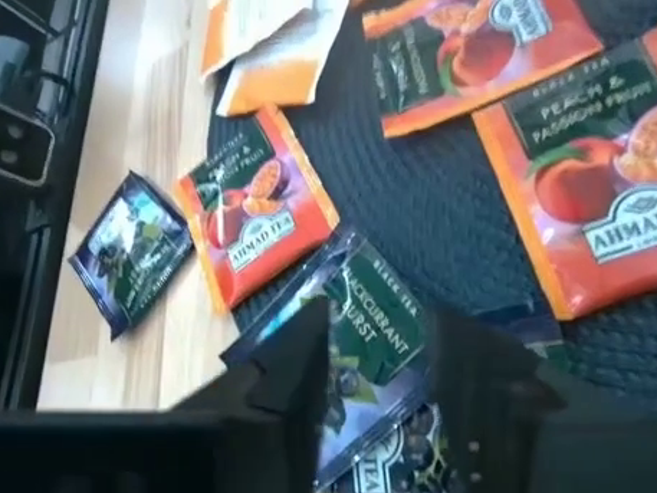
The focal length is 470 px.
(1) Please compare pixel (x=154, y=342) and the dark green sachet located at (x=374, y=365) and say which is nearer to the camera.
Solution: the dark green sachet located at (x=374, y=365)
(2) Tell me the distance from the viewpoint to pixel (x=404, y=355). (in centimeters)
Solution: about 14.6 cm
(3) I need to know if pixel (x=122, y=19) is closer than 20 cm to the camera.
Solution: no
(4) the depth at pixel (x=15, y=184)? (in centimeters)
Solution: about 27.8 cm
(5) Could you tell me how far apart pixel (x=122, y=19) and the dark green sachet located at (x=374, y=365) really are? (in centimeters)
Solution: about 32.1 cm
